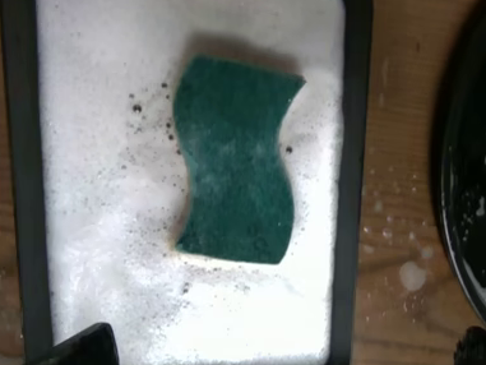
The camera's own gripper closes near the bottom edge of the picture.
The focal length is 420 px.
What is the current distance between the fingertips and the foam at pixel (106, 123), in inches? I estimate 7.4 in.
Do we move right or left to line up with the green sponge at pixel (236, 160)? Left, no doubt.
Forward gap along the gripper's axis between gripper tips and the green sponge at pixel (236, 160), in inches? The green sponge at pixel (236, 160) is 5.9 in ahead.
